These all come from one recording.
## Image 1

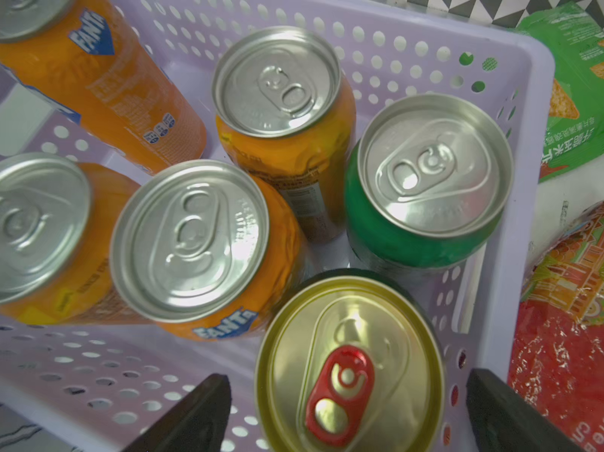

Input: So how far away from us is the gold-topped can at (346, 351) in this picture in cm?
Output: 7.5
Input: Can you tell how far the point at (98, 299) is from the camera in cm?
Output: 11.3
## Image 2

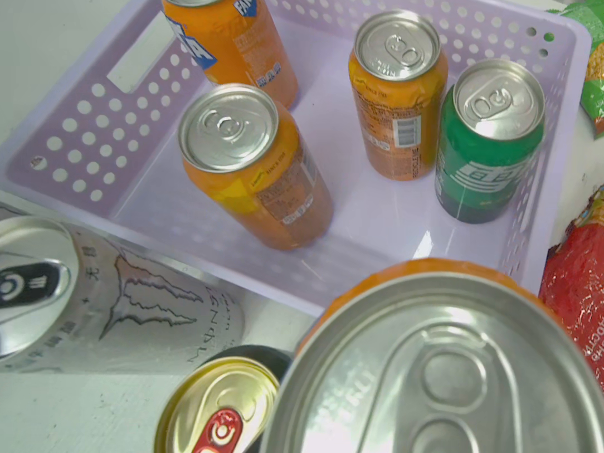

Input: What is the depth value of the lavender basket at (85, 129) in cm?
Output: 34.1
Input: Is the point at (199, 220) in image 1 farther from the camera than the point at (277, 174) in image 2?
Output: No
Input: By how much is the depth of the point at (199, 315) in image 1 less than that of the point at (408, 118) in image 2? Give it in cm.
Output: 14.8
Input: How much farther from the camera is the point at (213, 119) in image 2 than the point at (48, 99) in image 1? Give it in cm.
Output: 6.7
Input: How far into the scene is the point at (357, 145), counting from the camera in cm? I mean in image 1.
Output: 9.8
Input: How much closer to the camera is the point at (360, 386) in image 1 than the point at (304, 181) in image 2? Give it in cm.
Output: 18.0
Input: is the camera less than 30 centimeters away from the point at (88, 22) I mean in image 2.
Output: No
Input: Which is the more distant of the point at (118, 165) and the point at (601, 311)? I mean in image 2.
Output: point at (118, 165)
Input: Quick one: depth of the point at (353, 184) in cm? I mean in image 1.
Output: 9.8
